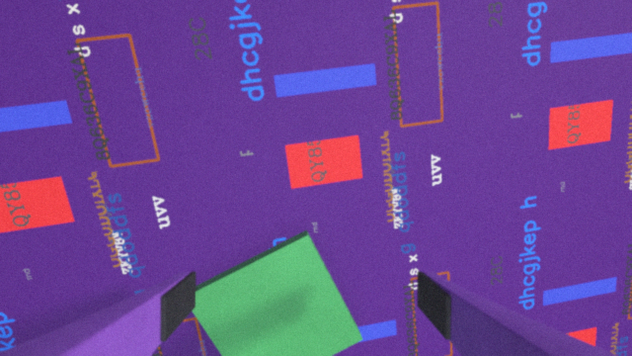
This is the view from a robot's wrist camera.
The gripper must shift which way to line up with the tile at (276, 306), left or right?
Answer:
left
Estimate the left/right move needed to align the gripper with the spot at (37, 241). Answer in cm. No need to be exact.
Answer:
left by 16
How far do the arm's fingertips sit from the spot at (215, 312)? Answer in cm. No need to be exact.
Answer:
8
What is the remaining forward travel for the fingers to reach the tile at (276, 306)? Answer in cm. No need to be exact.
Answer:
5
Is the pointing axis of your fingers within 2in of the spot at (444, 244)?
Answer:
no
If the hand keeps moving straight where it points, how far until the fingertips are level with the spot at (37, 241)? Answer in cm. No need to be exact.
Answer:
4
